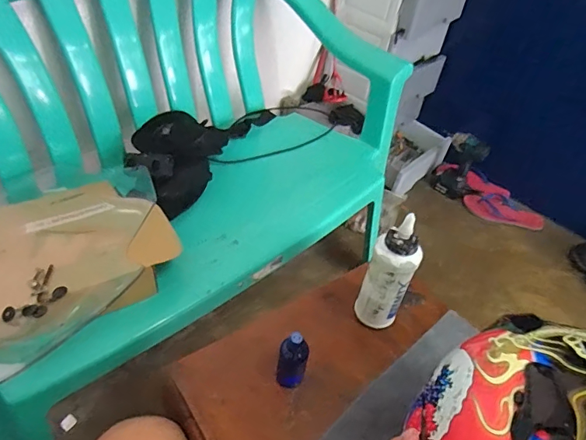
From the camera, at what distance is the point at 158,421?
536 millimetres

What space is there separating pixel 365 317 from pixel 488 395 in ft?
0.942

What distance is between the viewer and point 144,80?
1031 mm

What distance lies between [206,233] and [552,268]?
3.801ft

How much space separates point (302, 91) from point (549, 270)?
39.50 inches

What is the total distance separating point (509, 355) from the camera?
0.362 metres

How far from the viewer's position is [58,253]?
27.26 inches

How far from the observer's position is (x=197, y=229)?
86.1 centimetres

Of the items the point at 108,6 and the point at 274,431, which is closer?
the point at 274,431

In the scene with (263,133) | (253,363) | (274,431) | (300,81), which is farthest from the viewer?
(300,81)

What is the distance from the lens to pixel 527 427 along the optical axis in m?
0.305

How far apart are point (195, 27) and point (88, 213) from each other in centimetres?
54.2

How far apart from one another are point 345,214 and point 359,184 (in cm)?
9.2

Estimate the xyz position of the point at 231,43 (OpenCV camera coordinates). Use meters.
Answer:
(-0.156, -0.446, 1.097)

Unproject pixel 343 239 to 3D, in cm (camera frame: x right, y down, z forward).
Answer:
(16.4, 6.1, 140.3)

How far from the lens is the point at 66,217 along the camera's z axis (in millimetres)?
762

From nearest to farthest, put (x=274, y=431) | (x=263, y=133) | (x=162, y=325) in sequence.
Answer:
(x=274, y=431) → (x=162, y=325) → (x=263, y=133)

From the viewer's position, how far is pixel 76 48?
0.930 meters

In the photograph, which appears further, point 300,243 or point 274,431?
point 300,243

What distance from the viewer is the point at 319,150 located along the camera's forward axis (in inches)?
43.87

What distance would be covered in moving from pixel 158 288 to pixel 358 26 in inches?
41.13

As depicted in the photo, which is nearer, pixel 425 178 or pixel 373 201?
pixel 373 201

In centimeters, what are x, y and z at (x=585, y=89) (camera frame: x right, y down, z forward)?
(103.2, -45.9, 153.4)
